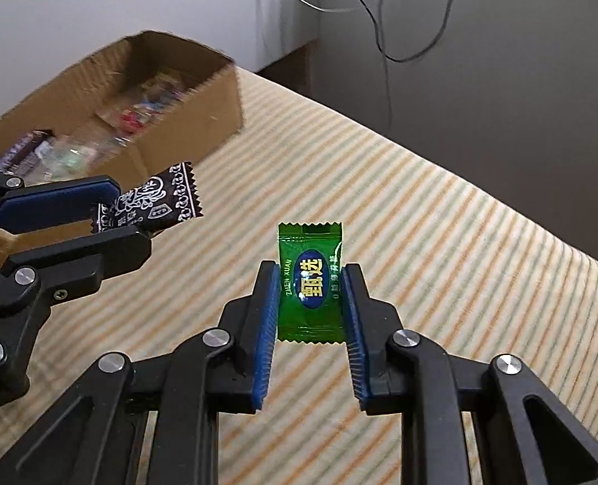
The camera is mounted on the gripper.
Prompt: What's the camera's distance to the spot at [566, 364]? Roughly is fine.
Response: 16 cm

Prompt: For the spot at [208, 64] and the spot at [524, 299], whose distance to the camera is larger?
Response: the spot at [208, 64]

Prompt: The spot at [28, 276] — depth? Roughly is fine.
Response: 8 cm

